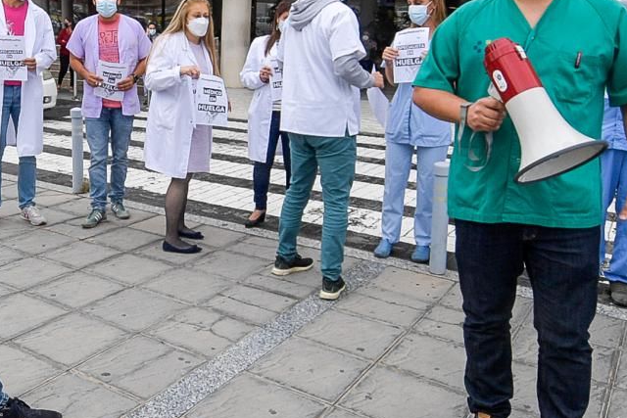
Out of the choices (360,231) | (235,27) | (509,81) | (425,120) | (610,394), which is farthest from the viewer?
(235,27)

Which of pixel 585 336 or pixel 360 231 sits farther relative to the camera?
pixel 360 231

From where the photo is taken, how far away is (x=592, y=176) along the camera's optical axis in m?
2.53

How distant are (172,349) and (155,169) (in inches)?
79.5

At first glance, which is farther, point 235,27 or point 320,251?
point 235,27

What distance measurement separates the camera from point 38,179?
289 inches

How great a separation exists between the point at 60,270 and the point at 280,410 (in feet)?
7.43

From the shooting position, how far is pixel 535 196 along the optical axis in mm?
2499

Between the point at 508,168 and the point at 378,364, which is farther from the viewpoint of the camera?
the point at 378,364

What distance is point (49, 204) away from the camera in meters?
6.34

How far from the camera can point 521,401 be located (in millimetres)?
3375

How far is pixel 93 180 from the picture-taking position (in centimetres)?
573

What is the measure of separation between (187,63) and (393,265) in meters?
2.25

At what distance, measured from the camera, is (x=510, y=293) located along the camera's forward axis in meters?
2.76

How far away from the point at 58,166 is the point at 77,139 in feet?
5.29

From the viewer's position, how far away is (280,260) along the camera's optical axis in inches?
190

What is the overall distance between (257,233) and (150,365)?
8.27ft

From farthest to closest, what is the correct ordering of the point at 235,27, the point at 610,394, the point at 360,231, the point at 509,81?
the point at 235,27 > the point at 360,231 > the point at 610,394 > the point at 509,81

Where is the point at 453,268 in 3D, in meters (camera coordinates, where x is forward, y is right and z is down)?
(5.26, 1.03, 0.44)

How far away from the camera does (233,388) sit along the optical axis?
3.29 metres

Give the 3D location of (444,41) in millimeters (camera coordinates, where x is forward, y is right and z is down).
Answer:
(2613, 498, -651)

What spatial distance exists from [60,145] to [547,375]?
837 cm

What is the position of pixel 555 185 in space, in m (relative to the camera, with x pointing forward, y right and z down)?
(2.48, 0.85, -0.09)
